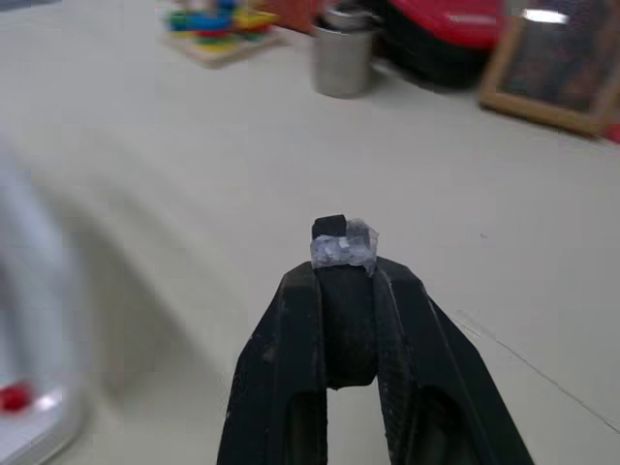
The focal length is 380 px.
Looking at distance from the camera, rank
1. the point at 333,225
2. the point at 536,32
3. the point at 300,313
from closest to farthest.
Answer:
the point at 300,313 < the point at 333,225 < the point at 536,32

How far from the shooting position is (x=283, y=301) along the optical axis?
73 mm

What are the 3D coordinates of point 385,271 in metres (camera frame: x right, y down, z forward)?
(0.017, 0.008, 0.081)

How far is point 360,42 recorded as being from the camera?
388 mm

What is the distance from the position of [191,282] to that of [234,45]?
1.227 feet

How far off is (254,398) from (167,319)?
0.182m

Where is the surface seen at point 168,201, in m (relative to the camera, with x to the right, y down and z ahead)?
(-0.106, -0.024, 0.298)

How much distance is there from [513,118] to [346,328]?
41.7 centimetres

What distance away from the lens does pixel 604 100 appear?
36.3cm

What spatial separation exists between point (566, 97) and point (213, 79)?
1.240ft

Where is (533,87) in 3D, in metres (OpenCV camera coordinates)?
(0.233, -0.148, 0.383)

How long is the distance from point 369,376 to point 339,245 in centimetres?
2.8

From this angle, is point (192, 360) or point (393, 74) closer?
point (192, 360)

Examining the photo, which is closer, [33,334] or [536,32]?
[33,334]

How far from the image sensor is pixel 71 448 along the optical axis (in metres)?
0.177

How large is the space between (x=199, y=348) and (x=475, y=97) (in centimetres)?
39.9

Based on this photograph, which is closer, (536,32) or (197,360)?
(197,360)

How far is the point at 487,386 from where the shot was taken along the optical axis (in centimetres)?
6.2

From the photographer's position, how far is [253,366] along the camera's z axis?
0.065 m

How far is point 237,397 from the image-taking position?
6.1 cm

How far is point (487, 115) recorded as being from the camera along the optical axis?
0.408 meters

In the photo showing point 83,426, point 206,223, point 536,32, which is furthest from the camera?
point 536,32

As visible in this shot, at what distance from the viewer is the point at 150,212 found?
28.9cm
